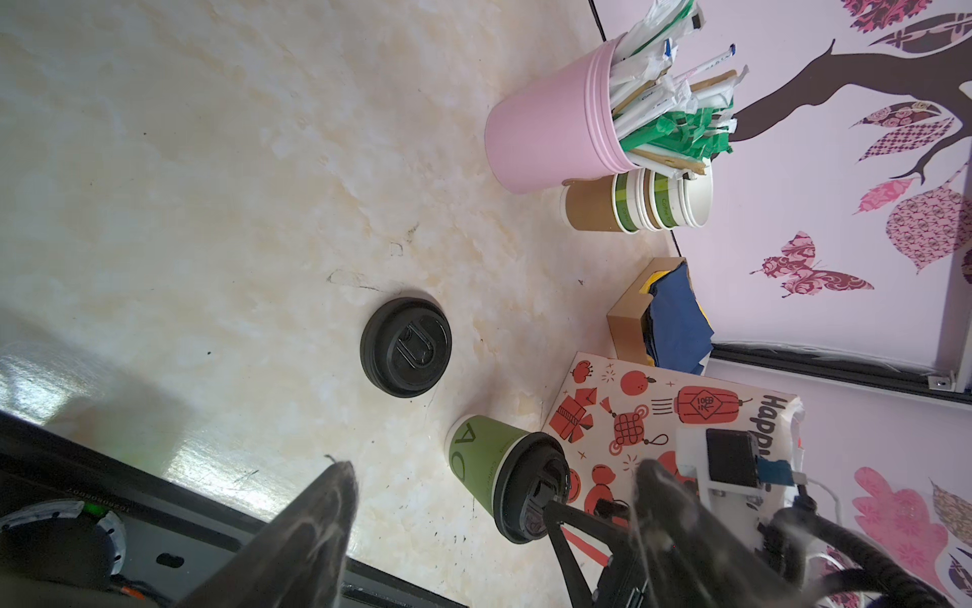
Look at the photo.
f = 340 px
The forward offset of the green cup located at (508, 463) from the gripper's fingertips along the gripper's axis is 13.7 centimeters.
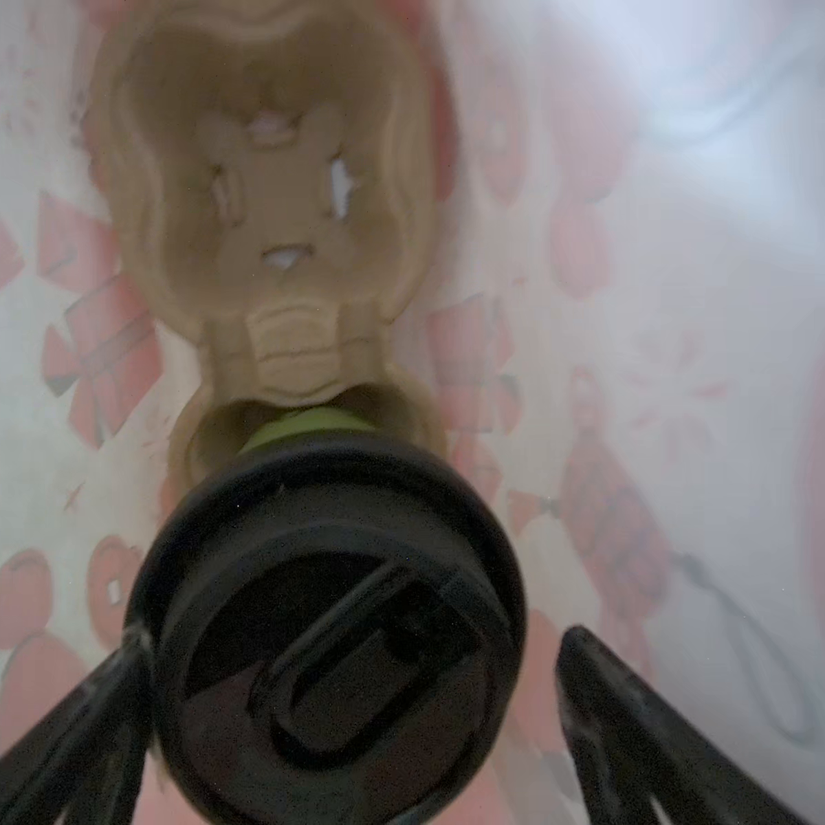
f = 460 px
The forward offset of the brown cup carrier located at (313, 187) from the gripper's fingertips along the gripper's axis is 8.7 centimeters.
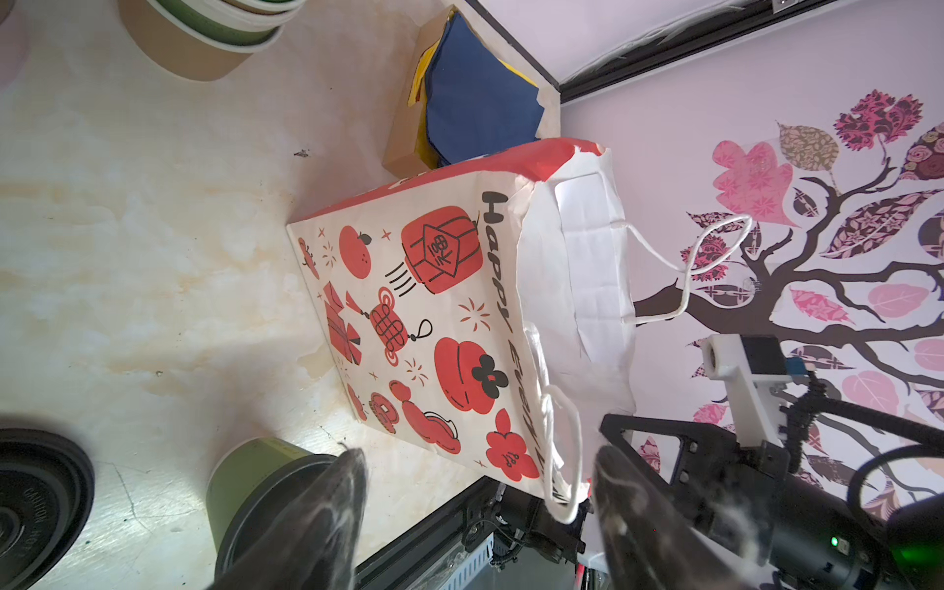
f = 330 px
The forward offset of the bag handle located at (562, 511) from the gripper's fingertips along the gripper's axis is 5.8 centimeters.
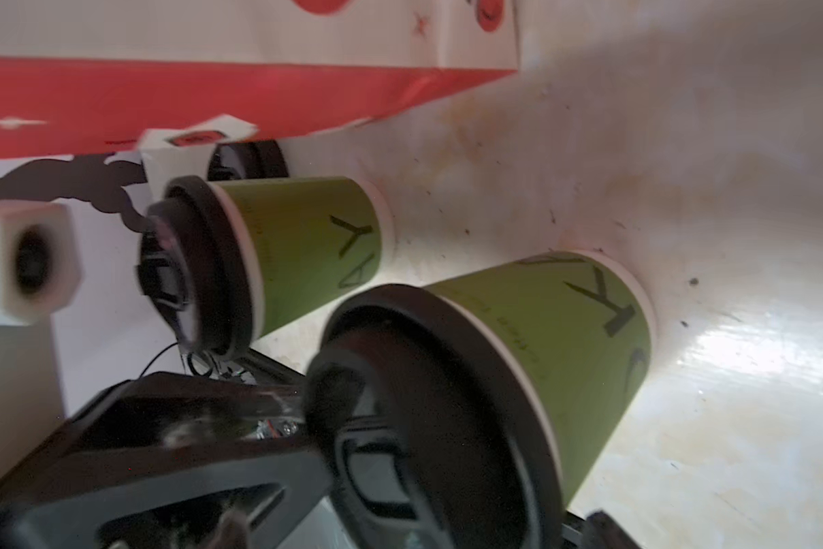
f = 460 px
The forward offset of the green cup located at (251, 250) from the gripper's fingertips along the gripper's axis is 13.1 centimeters.
